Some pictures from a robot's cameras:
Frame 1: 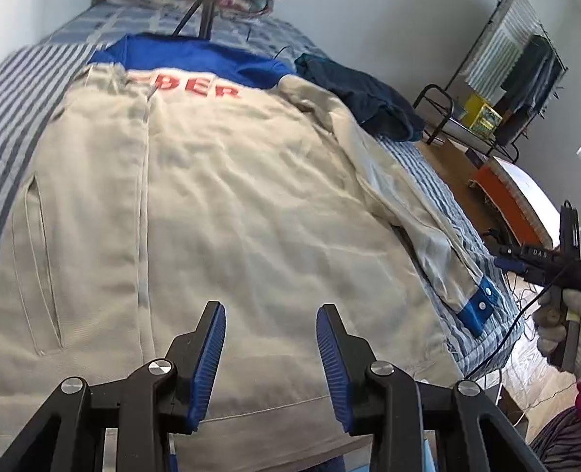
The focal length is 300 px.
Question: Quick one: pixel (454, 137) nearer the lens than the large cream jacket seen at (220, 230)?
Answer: no

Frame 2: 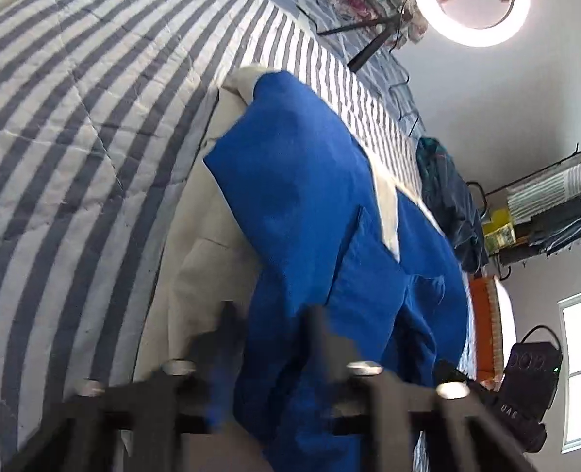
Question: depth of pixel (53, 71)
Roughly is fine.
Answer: The distance between the camera and pixel (53, 71) comes out to 13cm.

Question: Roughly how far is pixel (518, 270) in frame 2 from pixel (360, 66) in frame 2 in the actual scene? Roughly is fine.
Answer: Measured point to point, pixel (518, 270) in frame 2 and pixel (360, 66) in frame 2 are 341cm apart.

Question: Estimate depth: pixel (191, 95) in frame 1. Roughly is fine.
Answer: The camera depth at pixel (191, 95) in frame 1 is 44cm.

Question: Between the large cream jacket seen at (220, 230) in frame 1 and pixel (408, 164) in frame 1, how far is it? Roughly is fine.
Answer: The direct distance between pixel (408, 164) in frame 1 and the large cream jacket seen at (220, 230) in frame 1 works out to 47cm.

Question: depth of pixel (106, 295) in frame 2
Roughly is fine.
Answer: Seen from the camera, pixel (106, 295) in frame 2 lies at a depth of 13cm.

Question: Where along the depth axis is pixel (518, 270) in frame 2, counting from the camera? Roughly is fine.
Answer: From the lens, pixel (518, 270) in frame 2 is about 273cm away.

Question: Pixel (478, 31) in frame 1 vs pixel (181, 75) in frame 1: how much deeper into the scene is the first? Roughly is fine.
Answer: Subtracting the depth of pixel (181, 75) in frame 1 from that of pixel (478, 31) in frame 1 gives 125cm.

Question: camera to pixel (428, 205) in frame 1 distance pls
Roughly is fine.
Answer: Along the camera's viewing axis, pixel (428, 205) in frame 1 is 50cm out.

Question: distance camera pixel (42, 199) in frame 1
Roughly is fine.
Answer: Seen from the camera, pixel (42, 199) in frame 1 lies at a depth of 19cm.

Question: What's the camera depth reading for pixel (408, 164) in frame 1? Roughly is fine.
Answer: Along the camera's viewing axis, pixel (408, 164) in frame 1 is 60cm out.

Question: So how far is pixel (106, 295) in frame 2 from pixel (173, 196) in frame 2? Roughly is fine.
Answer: Measured point to point, pixel (106, 295) in frame 2 and pixel (173, 196) in frame 2 are 7cm apart.

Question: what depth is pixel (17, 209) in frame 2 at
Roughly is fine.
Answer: The camera sees pixel (17, 209) in frame 2 at a depth of 10cm.

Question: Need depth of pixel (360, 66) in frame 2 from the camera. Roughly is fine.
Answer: Pixel (360, 66) in frame 2 has a depth from the camera of 53cm.

